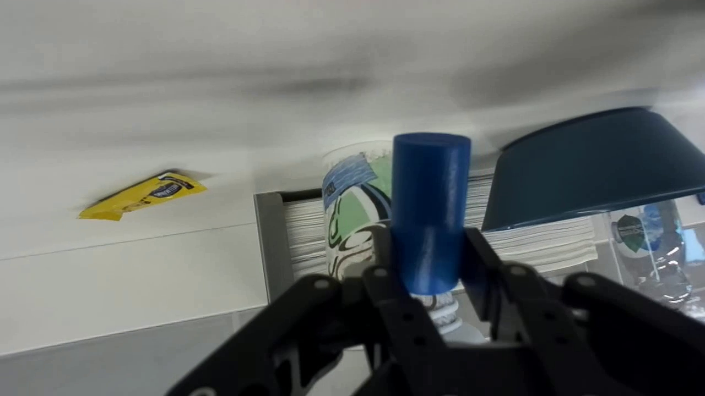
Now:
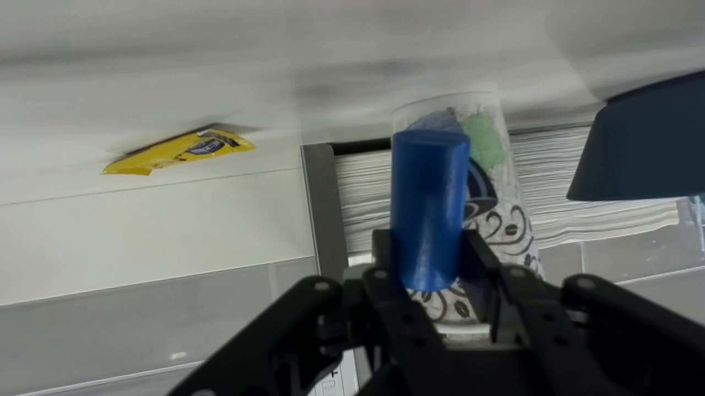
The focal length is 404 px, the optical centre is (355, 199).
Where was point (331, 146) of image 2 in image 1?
[280, 194]
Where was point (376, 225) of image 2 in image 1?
[320, 262]
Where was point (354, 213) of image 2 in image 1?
[302, 251]
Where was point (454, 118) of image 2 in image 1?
[365, 160]
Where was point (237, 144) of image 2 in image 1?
[192, 186]
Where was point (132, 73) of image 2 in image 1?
[104, 122]
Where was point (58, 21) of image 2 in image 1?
[57, 85]
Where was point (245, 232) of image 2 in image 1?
[210, 282]
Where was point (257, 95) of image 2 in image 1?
[202, 142]
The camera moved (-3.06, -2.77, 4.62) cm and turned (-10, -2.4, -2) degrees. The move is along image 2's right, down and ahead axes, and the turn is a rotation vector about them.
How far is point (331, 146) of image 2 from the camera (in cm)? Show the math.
Match in image 1: (280, 194)
Lens distortion: small
Corrected for the turn = (280, 194) rotated by (10, 2.4, 2) degrees = (298, 121)
Disparity in x = 298 - 331 = -33 px
Pixels from centre = 298 - 355 = -57 px
Depth = (focal length * move right - pixels from centre * move ahead) / disparity = (404 * (-3.06) - (-57) * 4.62) / (-33) = (-1236.24 - (-263.34)) / (-33) = -972.9 / (-33) = 29.5 cm
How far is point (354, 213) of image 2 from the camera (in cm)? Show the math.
Match in image 1: (302, 251)
Lens distortion: small
Corrected for the turn = (302, 251) rotated by (10, 2.4, 2) degrees = (319, 179)
Disparity in x = 319 - 354 = -35 px
Pixels from centre = 319 - 355 = -36 px
Depth = (focal length * move right - pixels from centre * move ahead) / disparity = (404 * (-3.06) - (-36) * 4.62) / (-35) = (-1236.24 - (-166.32)) / (-35) = -1069.92 / (-35) = 30.6 cm
